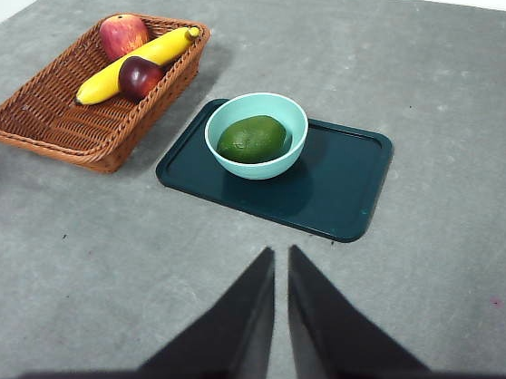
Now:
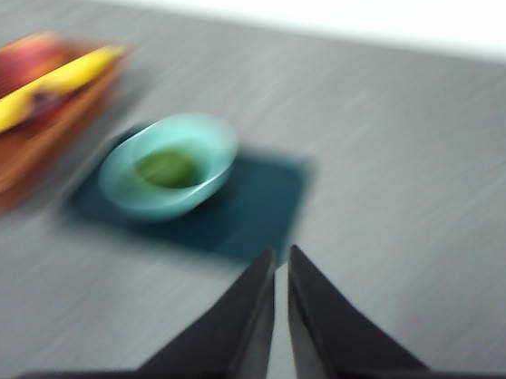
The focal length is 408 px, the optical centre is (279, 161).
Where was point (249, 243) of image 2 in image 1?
[328, 213]
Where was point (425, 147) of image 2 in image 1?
out of view
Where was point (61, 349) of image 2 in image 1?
[159, 297]
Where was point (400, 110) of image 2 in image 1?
[490, 82]
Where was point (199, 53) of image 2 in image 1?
[277, 26]
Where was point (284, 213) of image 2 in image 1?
[363, 186]
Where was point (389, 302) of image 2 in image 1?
[472, 280]
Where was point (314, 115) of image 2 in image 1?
[395, 88]
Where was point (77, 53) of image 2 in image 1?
[166, 27]
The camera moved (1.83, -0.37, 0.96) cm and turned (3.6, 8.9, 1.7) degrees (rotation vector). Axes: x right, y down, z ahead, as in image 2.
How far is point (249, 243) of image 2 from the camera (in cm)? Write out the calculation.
In image 1: (328, 213)
Lens distortion: small
Without the rotation = (328, 213) rotated by (-3.6, -8.9, -1.7) degrees = (266, 238)
Parallax in x = 266 − 249 = 17 px
Pixels from centre = 266 − 279 = -13 px
Depth = (focal length × move right − pixels from centre × move ahead) ÷ parallax = (408 × 1.83 − (-13) × 0.96) ÷ 17 = (746.64 − (-12.48)) ÷ 17 = 759.12 ÷ 17 = 44.7 cm
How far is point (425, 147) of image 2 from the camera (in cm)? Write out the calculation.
In image 1: out of view, so can't triangulate
Estimated depth ≈ 56.3 cm
